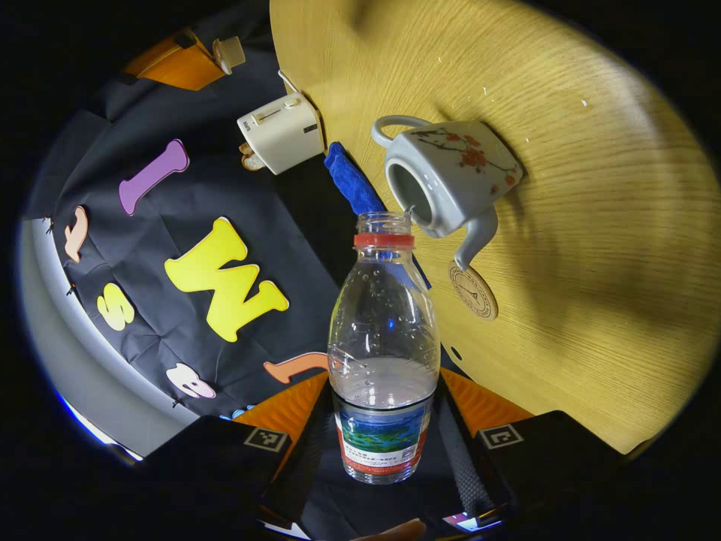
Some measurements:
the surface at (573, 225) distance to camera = 99 millimetres
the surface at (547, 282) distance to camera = 149 millimetres
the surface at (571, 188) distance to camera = 86 millimetres
